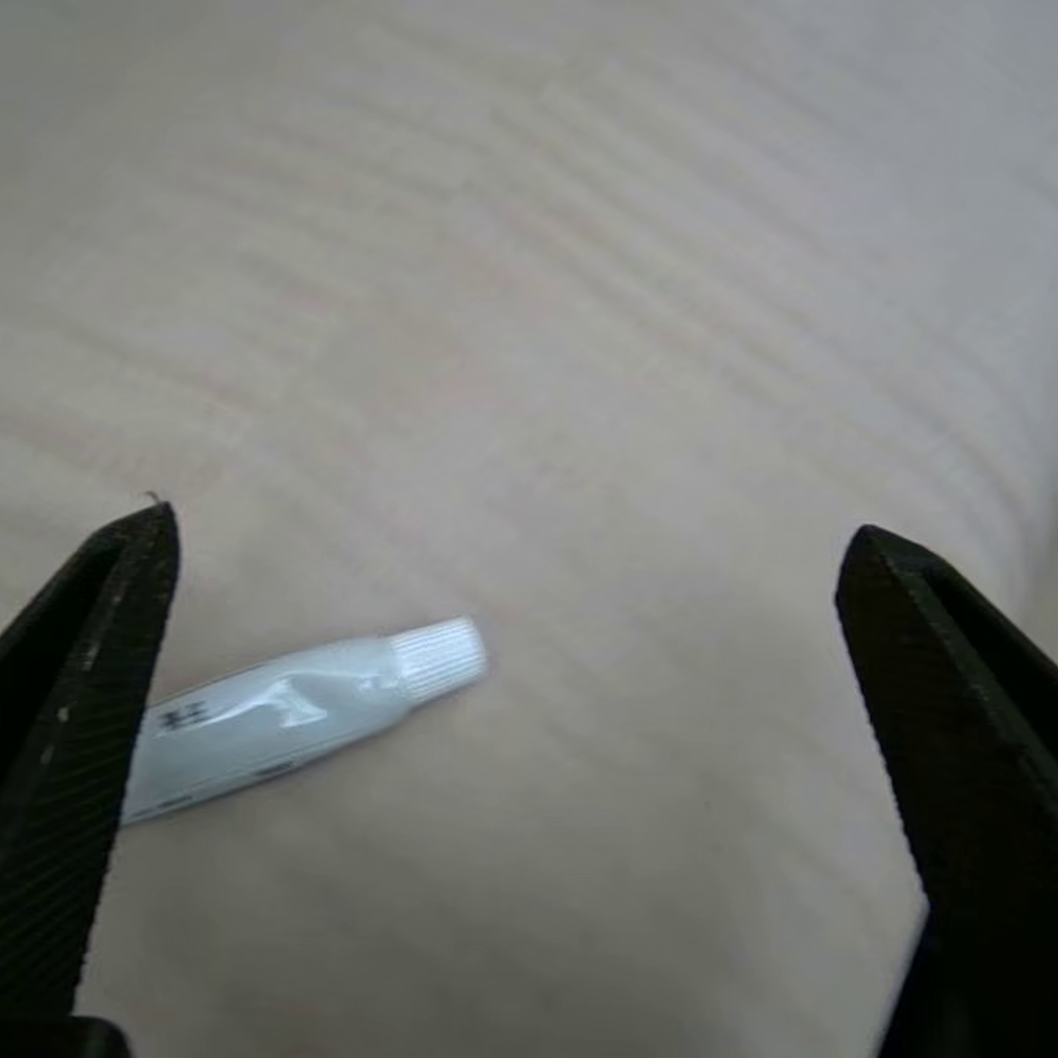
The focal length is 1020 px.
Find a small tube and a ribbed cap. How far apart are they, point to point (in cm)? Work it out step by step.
Small tube: at (243, 730), depth ≈ 13.2 cm
Ribbed cap: at (445, 662), depth ≈ 14.1 cm
Gap in the image plane ≈ 2.8 cm
Depth gap = 14.1 - 13.2 = 0.9 cm
Distance = √(gap in the image plane² + depth gap²) = √(2.8² + 0.9²) = 2.9 cm
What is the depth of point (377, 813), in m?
0.135
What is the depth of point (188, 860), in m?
0.130
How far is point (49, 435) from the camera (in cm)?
15.1
